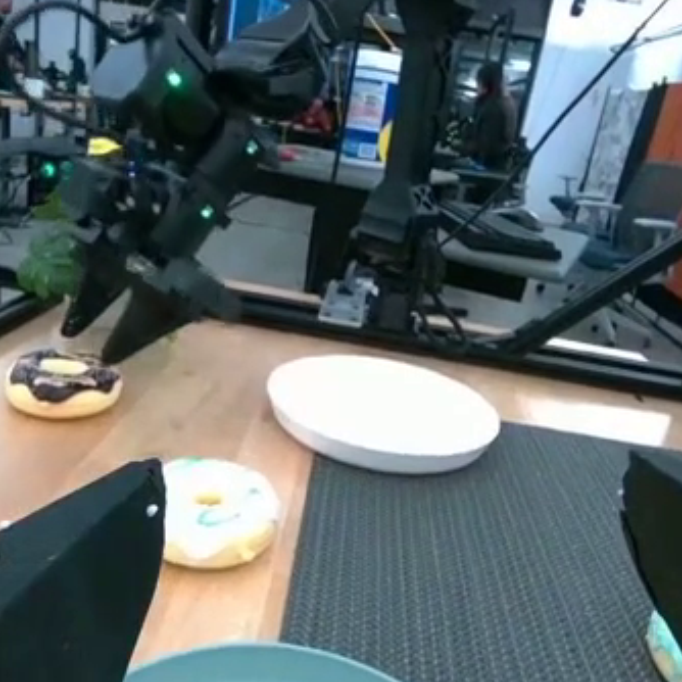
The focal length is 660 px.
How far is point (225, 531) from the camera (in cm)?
36.4
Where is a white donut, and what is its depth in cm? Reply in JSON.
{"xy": [225, 509], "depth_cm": 38.0}
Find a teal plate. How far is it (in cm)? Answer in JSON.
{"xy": [248, 678], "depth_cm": 28.1}
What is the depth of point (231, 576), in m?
0.362
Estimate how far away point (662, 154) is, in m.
3.899
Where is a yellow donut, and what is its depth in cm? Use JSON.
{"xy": [62, 386], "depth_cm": 48.3}
